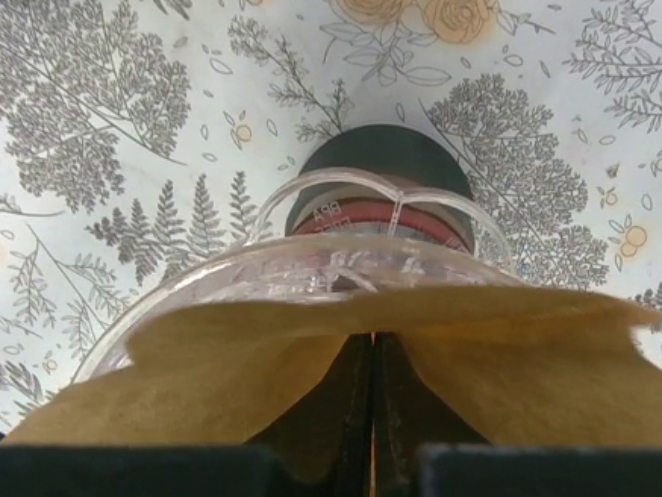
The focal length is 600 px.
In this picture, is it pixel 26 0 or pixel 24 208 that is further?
pixel 24 208

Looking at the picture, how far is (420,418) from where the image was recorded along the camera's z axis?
85 mm

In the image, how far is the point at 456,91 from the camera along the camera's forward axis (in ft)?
0.91

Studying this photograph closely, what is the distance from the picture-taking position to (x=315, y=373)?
107mm

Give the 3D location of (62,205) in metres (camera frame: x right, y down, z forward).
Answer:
(-0.138, -0.022, 0.318)

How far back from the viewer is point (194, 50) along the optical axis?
286mm

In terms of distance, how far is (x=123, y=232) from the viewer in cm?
31.9

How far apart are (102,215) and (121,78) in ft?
0.23

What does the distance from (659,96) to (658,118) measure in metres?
0.01

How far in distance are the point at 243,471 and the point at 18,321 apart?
0.36 meters

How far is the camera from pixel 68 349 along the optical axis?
34.6cm

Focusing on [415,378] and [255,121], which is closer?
[415,378]

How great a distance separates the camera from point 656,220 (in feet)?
0.94

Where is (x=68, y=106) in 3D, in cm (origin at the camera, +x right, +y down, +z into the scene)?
(-12.7, -6.9, 30.1)

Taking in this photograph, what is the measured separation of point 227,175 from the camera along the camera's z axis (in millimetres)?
303

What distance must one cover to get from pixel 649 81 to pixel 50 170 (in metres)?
0.30

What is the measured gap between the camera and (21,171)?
31.4cm

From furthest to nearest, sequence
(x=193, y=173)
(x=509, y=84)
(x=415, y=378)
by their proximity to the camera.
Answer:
(x=193, y=173), (x=509, y=84), (x=415, y=378)

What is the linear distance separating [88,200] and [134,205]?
0.078 ft

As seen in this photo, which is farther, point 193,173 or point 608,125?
point 193,173

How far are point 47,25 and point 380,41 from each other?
156 mm

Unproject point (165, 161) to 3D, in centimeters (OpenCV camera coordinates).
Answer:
(-8.2, -4.3, 30.5)

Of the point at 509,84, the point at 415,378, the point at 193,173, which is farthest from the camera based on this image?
the point at 193,173
